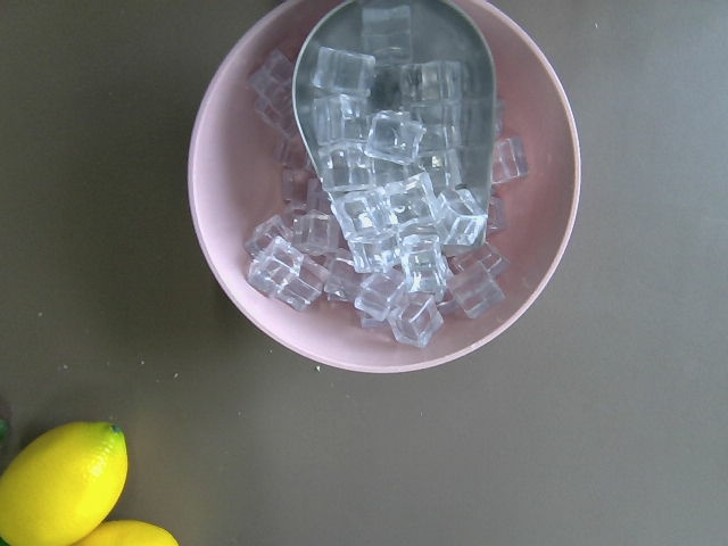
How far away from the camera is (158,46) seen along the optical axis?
337 millimetres

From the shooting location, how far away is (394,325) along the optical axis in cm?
30.1

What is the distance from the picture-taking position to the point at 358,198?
27.7 cm

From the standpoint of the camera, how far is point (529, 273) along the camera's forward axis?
11.60 inches

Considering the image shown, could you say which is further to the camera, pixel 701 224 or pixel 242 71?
pixel 701 224

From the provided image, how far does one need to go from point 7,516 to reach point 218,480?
0.128 m

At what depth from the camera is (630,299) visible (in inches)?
15.47

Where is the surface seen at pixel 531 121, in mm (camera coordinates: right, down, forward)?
(94, -85, 298)

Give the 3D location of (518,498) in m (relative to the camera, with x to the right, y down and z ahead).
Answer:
(0.118, 0.176, 0.407)

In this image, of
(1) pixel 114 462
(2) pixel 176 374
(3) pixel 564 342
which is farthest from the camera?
(3) pixel 564 342

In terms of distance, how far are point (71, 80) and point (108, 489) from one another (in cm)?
26.1

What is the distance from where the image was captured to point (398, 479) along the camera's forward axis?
39.6 centimetres

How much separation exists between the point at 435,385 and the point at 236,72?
0.251m

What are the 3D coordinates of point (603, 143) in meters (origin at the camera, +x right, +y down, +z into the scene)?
(0.169, -0.091, 0.374)

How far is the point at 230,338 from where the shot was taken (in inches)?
14.50

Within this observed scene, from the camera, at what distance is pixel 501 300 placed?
0.300 metres

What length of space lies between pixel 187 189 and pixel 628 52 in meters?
0.318

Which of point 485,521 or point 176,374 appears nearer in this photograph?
point 176,374

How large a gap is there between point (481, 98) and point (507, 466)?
277 millimetres

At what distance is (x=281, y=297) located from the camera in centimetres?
30.4

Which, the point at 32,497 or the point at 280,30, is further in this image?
the point at 32,497

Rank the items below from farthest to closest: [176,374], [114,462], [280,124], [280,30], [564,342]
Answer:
[564,342] > [176,374] > [114,462] > [280,124] > [280,30]

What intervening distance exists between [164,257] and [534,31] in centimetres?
29.5
